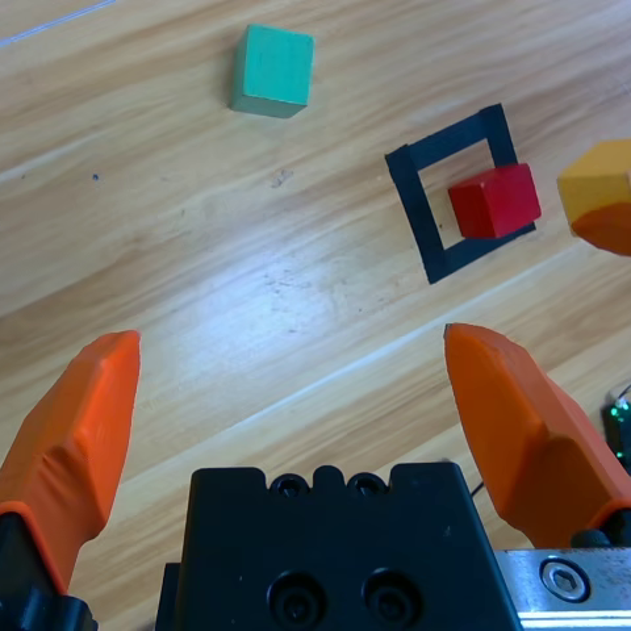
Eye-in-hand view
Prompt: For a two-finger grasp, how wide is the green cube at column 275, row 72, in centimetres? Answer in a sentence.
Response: From the image, the width of the green cube at column 275, row 72 is estimated at 5.0 centimetres.

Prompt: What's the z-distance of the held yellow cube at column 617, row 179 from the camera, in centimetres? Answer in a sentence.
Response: Along the camera's viewing axis, the held yellow cube at column 617, row 179 is 26.1 centimetres out.

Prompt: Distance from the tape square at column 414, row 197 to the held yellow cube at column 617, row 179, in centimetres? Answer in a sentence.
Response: In the real scene, the held yellow cube at column 617, row 179 and the tape square at column 414, row 197 are separated by 13.9 centimetres, point to point.

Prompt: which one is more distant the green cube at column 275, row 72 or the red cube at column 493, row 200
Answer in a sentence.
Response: Comparing how far the green cube at column 275, row 72 and the red cube at column 493, row 200 are from the camera, the farther is the red cube.

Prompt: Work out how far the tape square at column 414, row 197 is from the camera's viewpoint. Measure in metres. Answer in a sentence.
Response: The z-distance from the camera to the tape square at column 414, row 197 is 0.380 metres.

